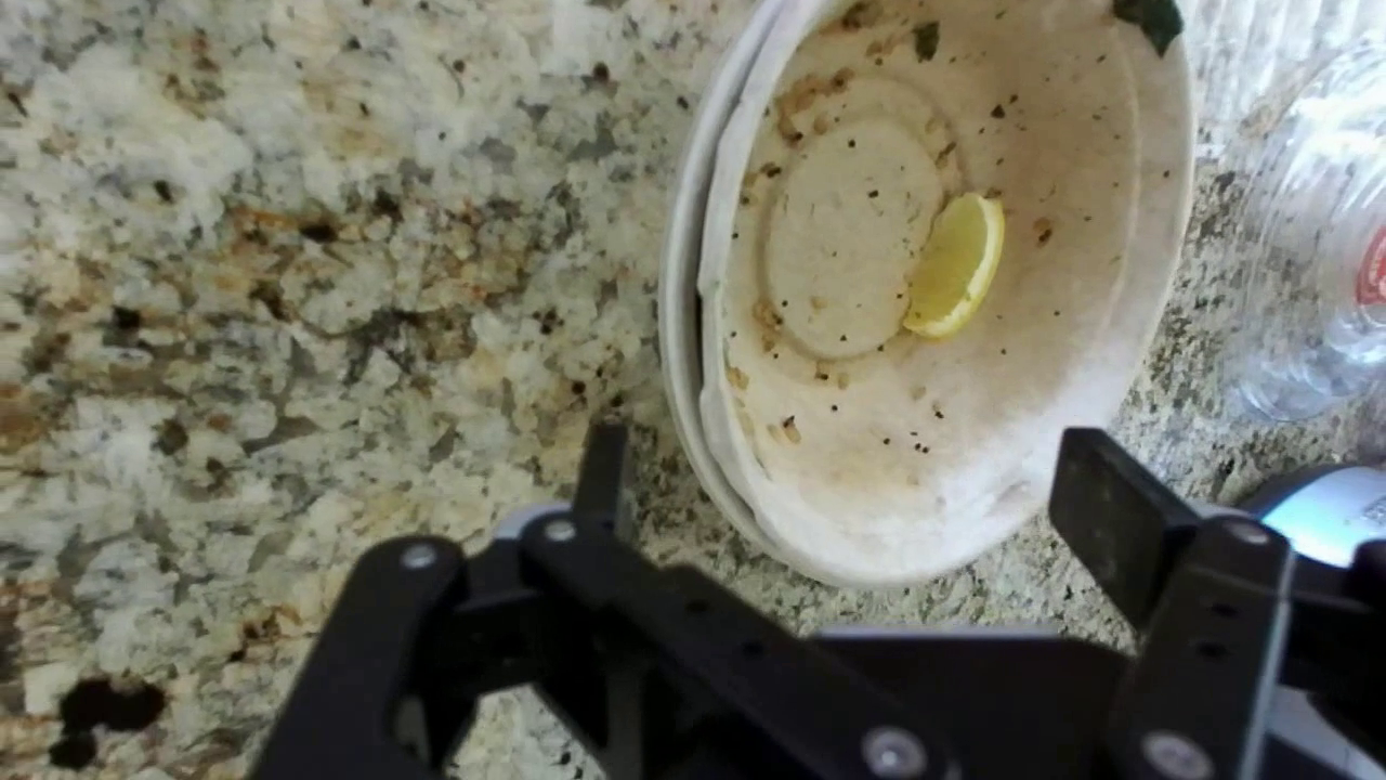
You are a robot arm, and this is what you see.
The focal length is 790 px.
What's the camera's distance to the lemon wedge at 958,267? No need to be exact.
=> About 30 centimetres.
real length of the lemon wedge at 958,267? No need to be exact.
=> About 5 centimetres.
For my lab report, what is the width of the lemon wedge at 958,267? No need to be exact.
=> About 3 centimetres.
